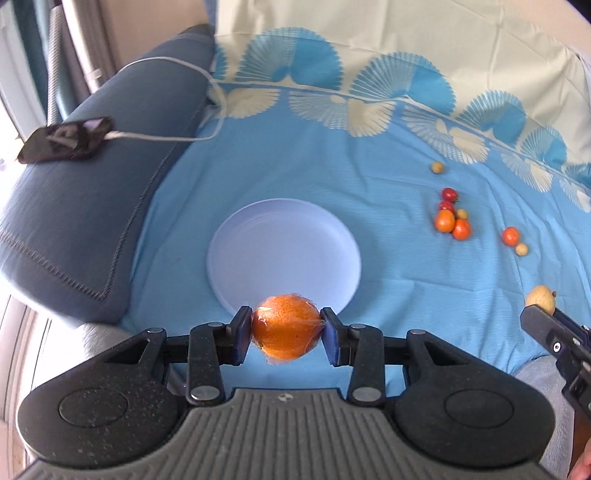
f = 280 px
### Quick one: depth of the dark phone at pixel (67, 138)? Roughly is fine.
26 cm

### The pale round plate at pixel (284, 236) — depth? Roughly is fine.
39 cm

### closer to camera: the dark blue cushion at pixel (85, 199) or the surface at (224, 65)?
the dark blue cushion at pixel (85, 199)

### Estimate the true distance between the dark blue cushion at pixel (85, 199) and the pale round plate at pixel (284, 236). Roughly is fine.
27 cm

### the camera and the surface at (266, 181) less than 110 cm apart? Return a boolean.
true

